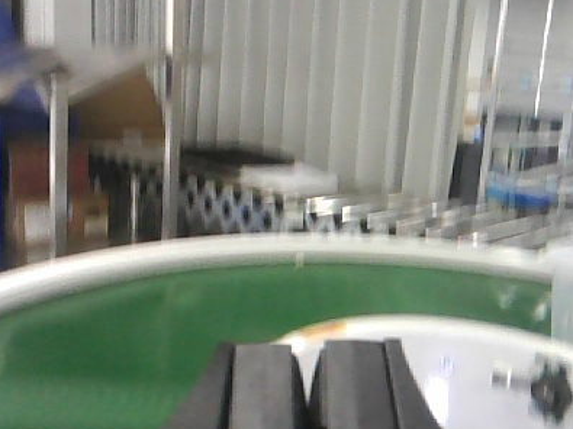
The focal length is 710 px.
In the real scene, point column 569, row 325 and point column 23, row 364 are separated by 82.8 cm, point to point.
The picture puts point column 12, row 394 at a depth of 94.6 cm.
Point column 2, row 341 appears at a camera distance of 112.0 cm.
